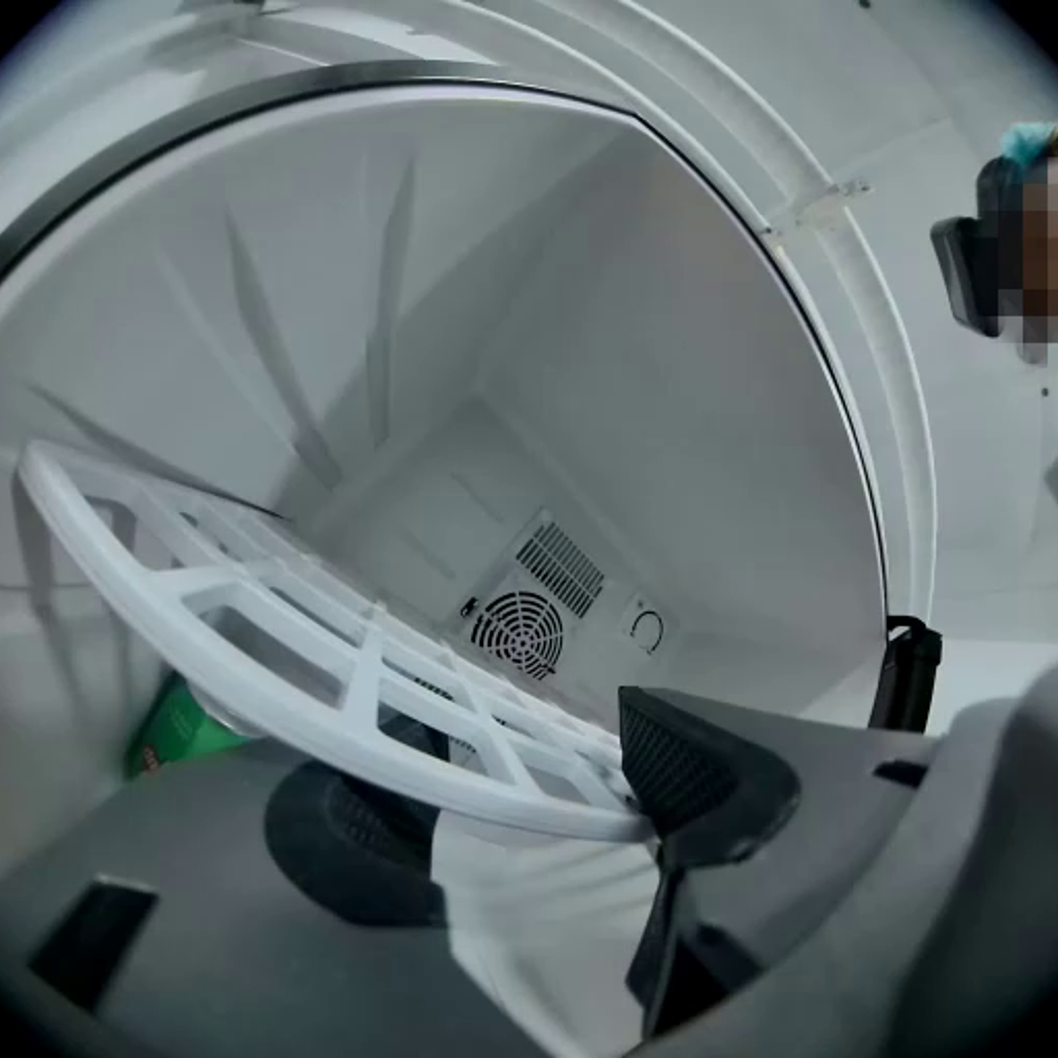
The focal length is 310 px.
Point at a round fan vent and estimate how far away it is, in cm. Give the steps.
Pixel: (519, 629)
Endpoints: (506, 660), (543, 595)
Apparent size = √((543 - 506)² + (660 - 595)²) = 75 px
Real size ≈ 5.9 cm
Distance from the camera = focal length · real size / apparent size = 310 · 5.9 / 75 = 24.4 cm
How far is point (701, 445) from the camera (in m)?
0.163
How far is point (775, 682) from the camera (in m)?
0.211
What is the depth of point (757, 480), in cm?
15.4
